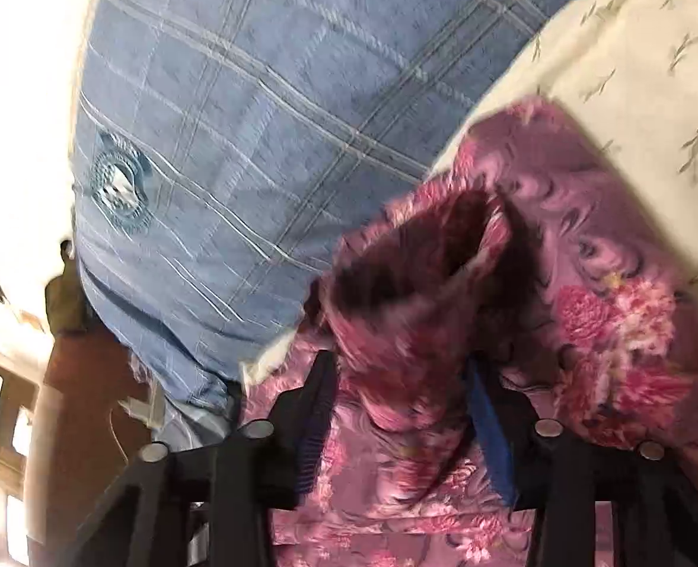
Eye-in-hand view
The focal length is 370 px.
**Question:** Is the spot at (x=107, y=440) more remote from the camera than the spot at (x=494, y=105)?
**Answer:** yes

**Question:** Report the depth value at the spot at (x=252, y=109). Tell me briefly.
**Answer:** Roughly 10 inches.

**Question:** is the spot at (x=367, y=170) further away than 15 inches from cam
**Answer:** no

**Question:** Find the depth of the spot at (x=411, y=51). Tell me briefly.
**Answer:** Somewhere near 7 inches.

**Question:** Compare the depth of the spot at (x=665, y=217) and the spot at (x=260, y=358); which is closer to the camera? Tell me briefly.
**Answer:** the spot at (x=665, y=217)

